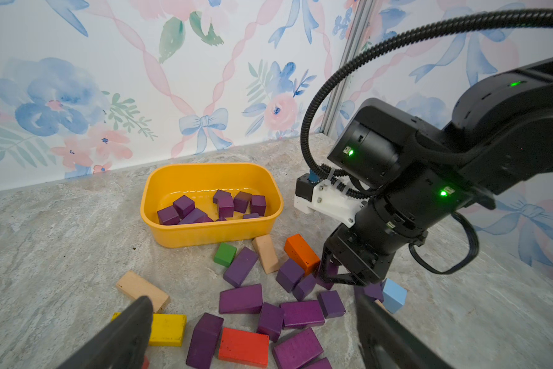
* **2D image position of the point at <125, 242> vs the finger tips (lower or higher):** higher
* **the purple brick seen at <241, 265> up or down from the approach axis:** down
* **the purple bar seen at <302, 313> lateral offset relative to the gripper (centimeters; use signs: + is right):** 6.6
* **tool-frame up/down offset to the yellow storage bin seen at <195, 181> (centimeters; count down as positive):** 11.5
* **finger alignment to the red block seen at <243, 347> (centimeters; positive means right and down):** (-1.4, 19.6)
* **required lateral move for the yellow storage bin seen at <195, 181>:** left
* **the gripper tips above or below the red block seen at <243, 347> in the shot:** above
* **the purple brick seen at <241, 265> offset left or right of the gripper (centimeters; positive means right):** -2.2
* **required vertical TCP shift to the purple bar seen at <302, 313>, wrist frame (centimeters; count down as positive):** 19.9
